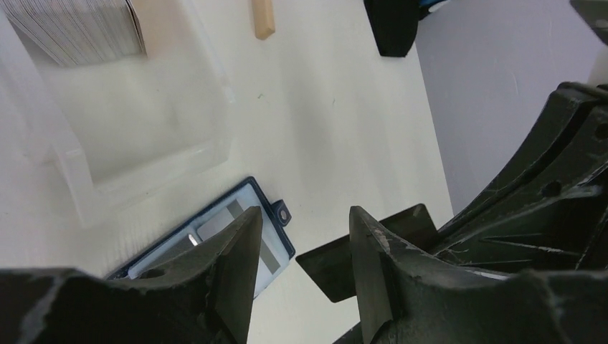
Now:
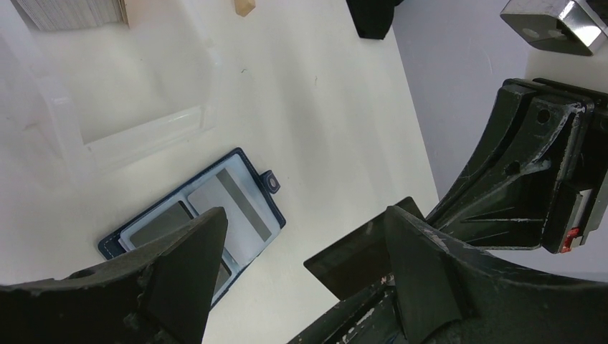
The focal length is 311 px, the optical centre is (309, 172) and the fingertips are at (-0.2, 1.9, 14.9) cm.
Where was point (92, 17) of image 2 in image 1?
[111, 52]
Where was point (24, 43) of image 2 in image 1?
[39, 94]
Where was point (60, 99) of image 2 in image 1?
[72, 151]
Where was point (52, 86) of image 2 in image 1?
[65, 140]
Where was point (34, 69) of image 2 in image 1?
[48, 123]
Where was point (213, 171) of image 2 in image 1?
[224, 203]
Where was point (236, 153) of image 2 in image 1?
[249, 183]
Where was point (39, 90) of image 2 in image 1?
[51, 144]
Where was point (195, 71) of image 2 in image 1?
[209, 106]
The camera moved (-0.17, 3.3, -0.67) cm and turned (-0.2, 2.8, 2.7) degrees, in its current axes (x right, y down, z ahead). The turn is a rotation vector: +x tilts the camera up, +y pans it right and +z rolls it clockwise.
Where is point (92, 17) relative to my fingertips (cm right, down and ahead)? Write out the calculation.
In image 1: (111, 52)
Lens distortion: small
Corrected for the turn = (111, 52) rotated by (0.2, -2.8, -2.7) degrees = (83, 57)
Shift in y = 57 − 17 = 40 px
Pixels from centre = 57 − 172 = -115 px
Depth = (focal length × move down − pixels from centre × move ahead) ÷ shift = (311 × 3.3 − (-115) × (-0.67)) ÷ 40 = (1026.3 − 77.05) ÷ 40 = 949.25 ÷ 40 = 23.7 cm
Right of the camera ≈ -16.7 cm
Down from the camera ≈ -12.0 cm
Offset = (right, down, depth) − fingertips = (-16.7, -12.0, 23.7) − (-0.2, 1.9, 14.9) = (-16.5, -13.9, 8.8) cm
Between the fingers? no
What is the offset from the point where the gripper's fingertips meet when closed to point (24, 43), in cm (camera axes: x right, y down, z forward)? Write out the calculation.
In image 1: (39, 94)
Lens distortion: small
Corrected for the turn = (39, 94) rotated by (0.2, -2.8, -2.7) degrees = (7, 103)
Shift in y = 103 − 43 = 60 px
Pixels from centre = 103 − 172 = -69 px
Depth = (focal length × move down − pixels from centre × move ahead) ÷ shift = (311 × 3.3 − (-69) × (-0.67)) ÷ 60 = (1026.3 − 46.23) ÷ 60 = 980.07 ÷ 60 = 16.3 cm
Right of the camera ≈ -15.1 cm
Down from the camera ≈ -6.9 cm
Offset = (right, down, depth) − fingertips = (-15.1, -6.9, 16.3) − (-0.2, 1.9, 14.9) = (-14.9, -8.8, 1.4) cm
Between the fingers? no
